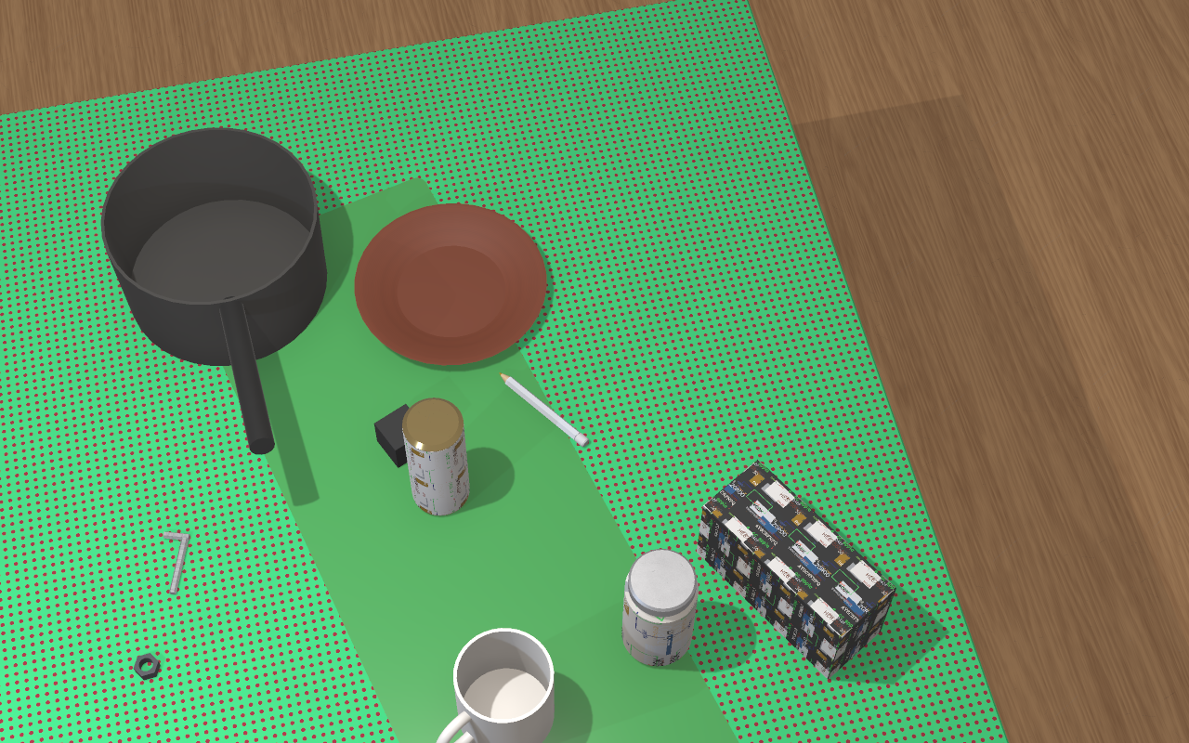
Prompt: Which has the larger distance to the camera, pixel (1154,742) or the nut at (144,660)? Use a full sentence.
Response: Out of pixel (1154,742) and the nut at (144,660), the one further from the camera is pixel (1154,742).

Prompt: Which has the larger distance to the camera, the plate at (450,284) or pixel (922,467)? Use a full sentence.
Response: Out of the plate at (450,284) and pixel (922,467), the one further from the camera is pixel (922,467).

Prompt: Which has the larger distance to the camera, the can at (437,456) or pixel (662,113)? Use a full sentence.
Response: Out of the can at (437,456) and pixel (662,113), the one further from the camera is pixel (662,113).

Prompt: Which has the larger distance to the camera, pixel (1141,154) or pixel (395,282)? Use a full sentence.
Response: Out of pixel (1141,154) and pixel (395,282), the one further from the camera is pixel (1141,154).

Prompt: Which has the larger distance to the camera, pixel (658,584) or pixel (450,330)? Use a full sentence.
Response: Out of pixel (658,584) and pixel (450,330), the one further from the camera is pixel (450,330).

